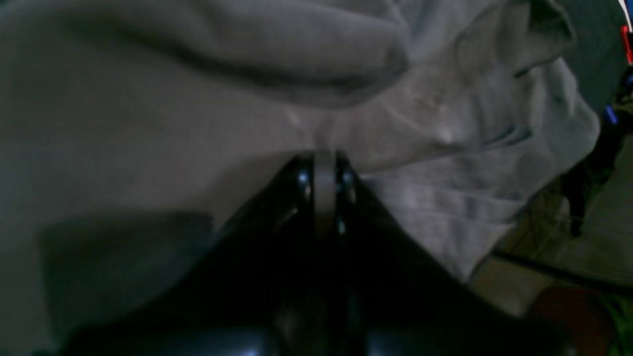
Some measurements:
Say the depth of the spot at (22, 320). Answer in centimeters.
Somewhere near 6.9 cm.
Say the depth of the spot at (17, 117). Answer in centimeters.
Somewhere near 6.8 cm.
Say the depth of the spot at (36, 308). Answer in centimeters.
Somewhere near 7.0 cm.
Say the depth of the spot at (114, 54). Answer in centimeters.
Somewhere near 7.8 cm.
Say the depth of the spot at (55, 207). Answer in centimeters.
Somewhere near 7.4 cm.
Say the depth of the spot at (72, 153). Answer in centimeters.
Somewhere near 7.6 cm.
